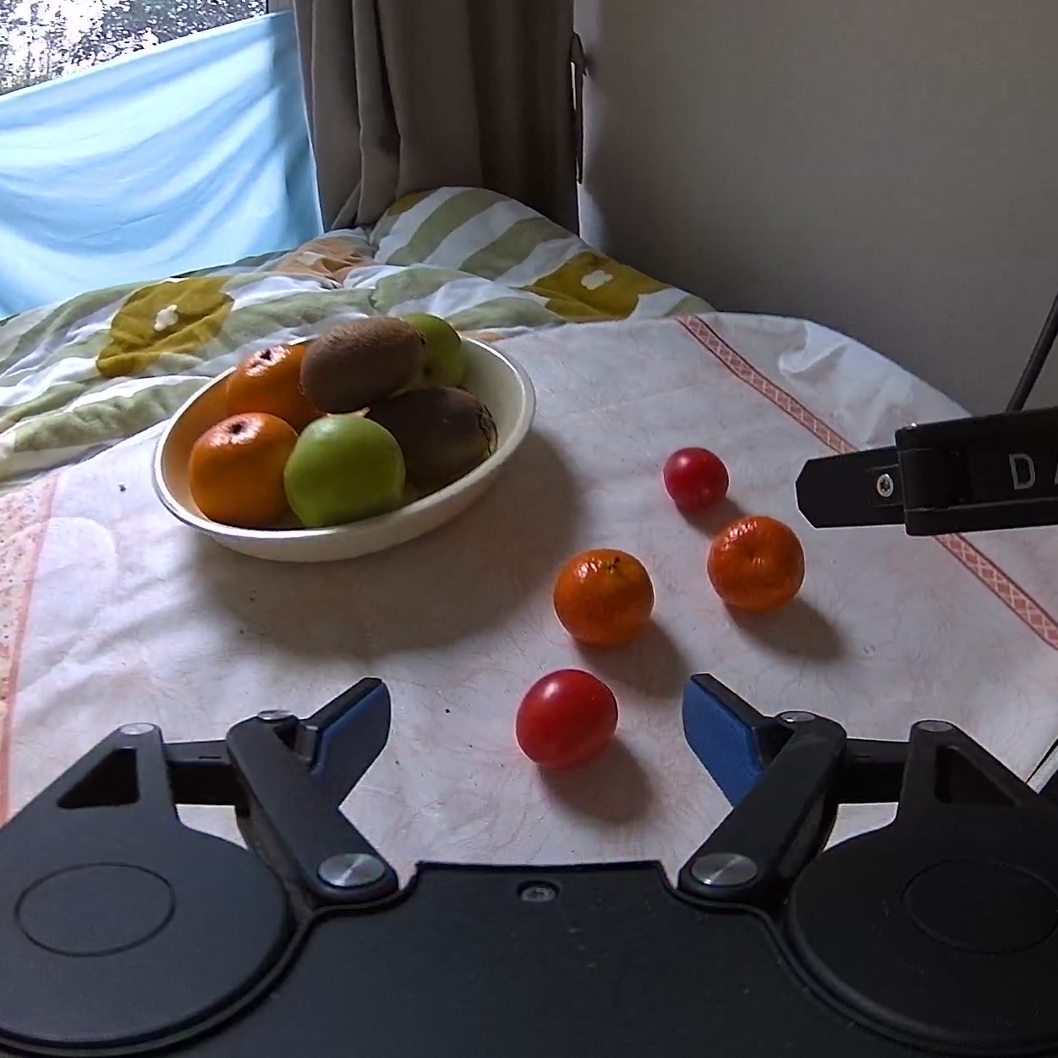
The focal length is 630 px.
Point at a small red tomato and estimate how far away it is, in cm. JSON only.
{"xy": [569, 712], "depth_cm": 19.1}
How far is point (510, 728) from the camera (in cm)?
21.6
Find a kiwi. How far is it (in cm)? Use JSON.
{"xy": [362, 361], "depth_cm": 28.1}
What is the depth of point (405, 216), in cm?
112.9
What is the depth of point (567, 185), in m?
1.357
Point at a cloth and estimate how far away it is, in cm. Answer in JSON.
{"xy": [437, 67], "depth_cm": 101.1}
